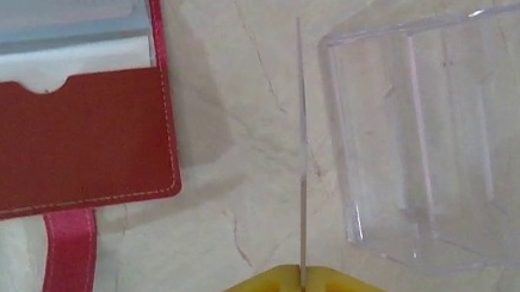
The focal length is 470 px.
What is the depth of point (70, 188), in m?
0.202
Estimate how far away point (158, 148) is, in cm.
20.7
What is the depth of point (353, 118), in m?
0.228
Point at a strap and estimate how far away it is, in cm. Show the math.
Pixel: (72, 229)
Edges: (45, 272), (93, 276)
Apparent size = sqrt((93 - 45)^2 + (276 - 272)^2) = 48 px
Actual size ≈ 2.1 cm
Distance from the camera = focal length * actual size / apparent size = 470 * 2.1 / 48 = 20.6 cm
